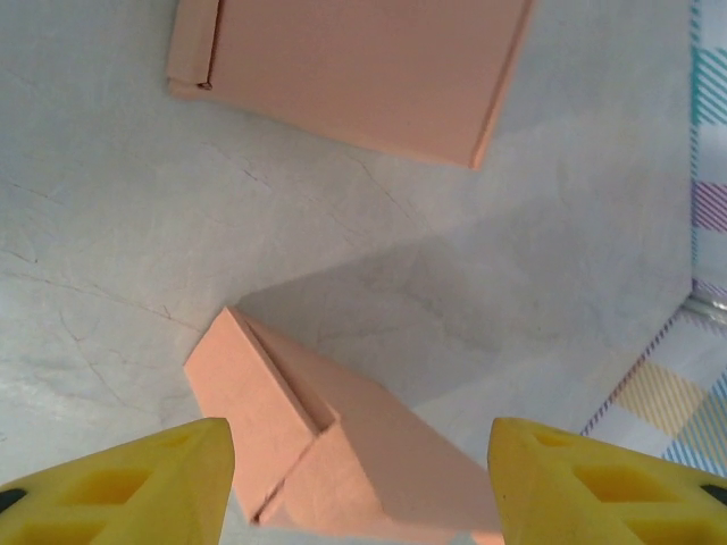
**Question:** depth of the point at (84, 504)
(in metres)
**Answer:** 0.066

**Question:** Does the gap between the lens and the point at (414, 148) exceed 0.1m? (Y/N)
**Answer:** Y

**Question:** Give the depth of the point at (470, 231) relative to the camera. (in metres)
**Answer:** 0.321

